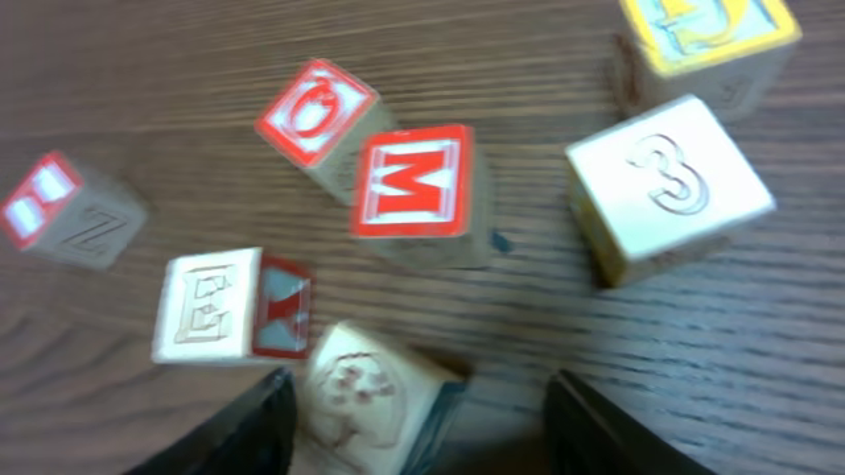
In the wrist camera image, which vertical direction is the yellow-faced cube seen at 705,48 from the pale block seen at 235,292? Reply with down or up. up
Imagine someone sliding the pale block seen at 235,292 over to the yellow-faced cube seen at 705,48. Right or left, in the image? right
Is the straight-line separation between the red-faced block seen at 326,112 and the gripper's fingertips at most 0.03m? no
